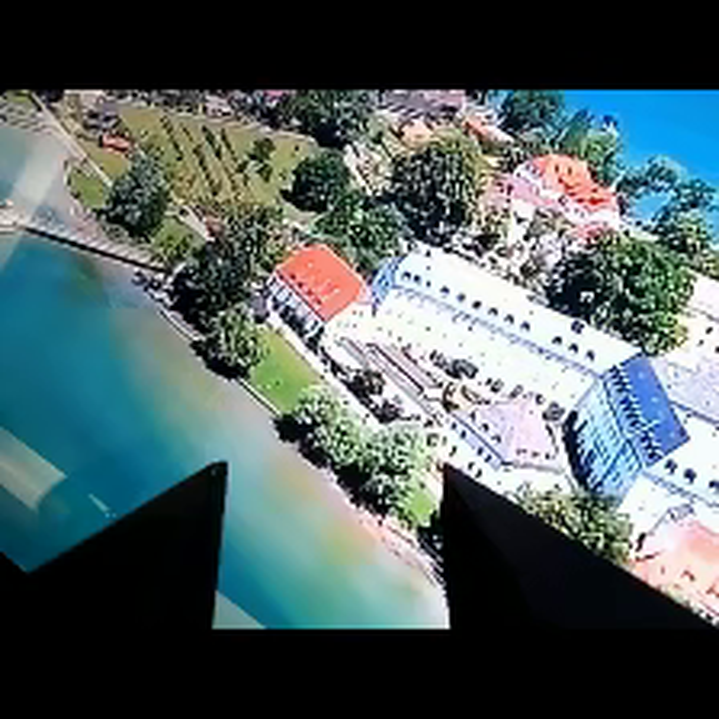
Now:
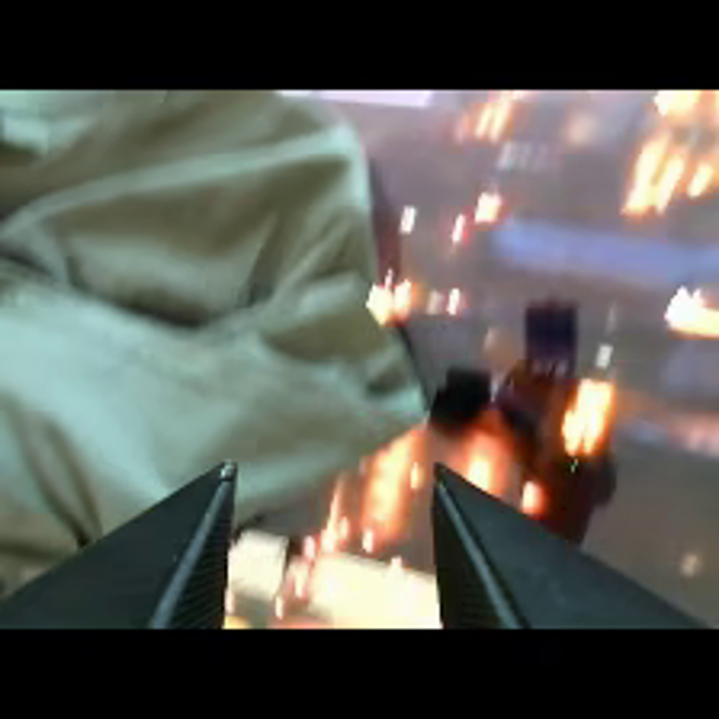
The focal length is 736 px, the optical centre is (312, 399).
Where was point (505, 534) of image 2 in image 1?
on the gripper
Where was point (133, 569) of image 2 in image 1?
on the gripper
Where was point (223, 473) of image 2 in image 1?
on the gripper
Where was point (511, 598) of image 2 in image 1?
on the gripper
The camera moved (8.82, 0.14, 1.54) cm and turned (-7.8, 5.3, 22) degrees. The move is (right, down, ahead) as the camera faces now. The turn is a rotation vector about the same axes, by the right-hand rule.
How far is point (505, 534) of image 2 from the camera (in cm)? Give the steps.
In image 1: it moves with the camera, so can't triangulate
Depth ~ 12.7 cm
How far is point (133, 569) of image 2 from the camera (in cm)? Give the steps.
In image 1: it moves with the camera, so can't triangulate
Depth ~ 11.2 cm
